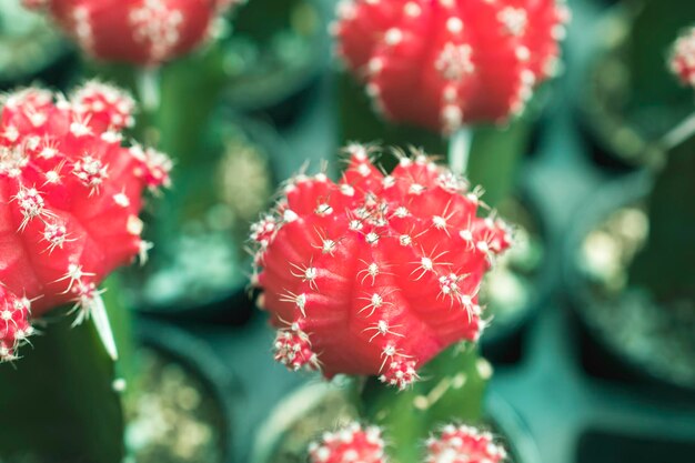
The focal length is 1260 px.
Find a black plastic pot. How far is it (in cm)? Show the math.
Position in the image: (209, 229)
Edge pixels: (171, 318), (251, 120)
Size in the image = sqrt((251 - 171)^2 + (318 - 120)^2) = 214 px
True size ≈ 4.9 cm
Depth = focal length * true size / size in the image = 1260 * 4.9 / 214 = 28.9 cm
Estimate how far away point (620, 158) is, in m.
0.308
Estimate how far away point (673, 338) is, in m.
0.277
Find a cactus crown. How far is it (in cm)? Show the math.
Position in the image: (375, 267)
Edge pixels: (269, 311), (493, 213)
Size in the image = sqrt((493 - 269)^2 + (311 - 213)^2) = 244 px
True size ≈ 3.8 cm
Depth = focal length * true size / size in the image = 1260 * 3.8 / 244 = 19.6 cm
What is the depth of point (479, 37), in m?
0.222
